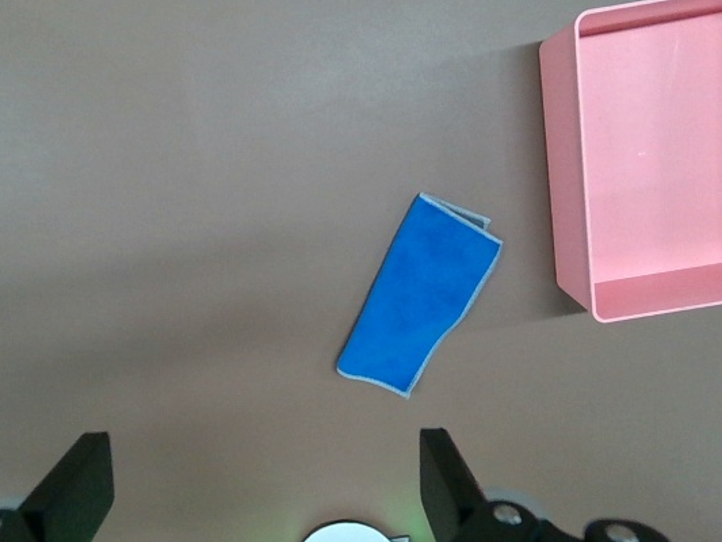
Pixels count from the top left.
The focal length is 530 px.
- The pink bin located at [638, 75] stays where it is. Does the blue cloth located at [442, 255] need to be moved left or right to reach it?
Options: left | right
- right
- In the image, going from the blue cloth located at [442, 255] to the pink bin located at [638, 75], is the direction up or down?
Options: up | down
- up
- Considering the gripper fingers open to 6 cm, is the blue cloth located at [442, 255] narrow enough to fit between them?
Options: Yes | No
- No
